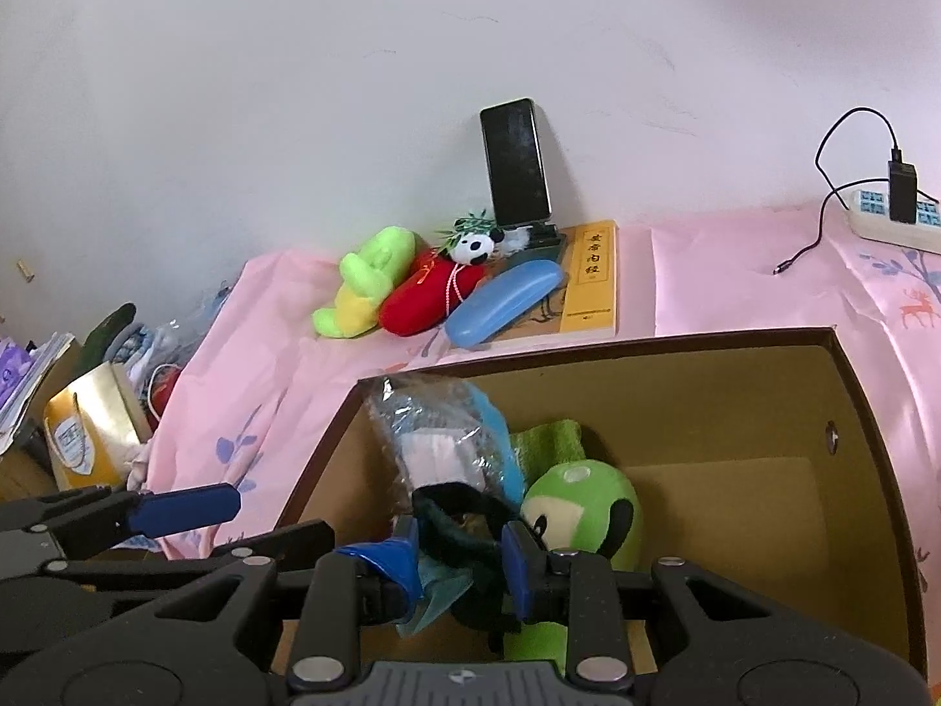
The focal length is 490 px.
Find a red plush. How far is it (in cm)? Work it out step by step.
Pixel: (438, 282)
Endpoints: (397, 335), (453, 262)
Span in the image = sqrt((453 - 397)^2 + (335 - 262)^2) = 92 px
Physical span ≈ 11.5 cm
Distance = focal length * physical span / span in the image = 490 * 11.5 / 92 = 61.2 cm
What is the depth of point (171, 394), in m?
0.605
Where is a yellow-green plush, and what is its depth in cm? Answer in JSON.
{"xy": [370, 274], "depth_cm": 57.6}
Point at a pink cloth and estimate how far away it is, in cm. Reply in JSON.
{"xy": [848, 294], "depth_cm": 35.1}
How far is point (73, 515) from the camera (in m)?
0.136
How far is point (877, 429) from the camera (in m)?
0.159
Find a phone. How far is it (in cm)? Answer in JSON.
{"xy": [514, 166], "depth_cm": 53.0}
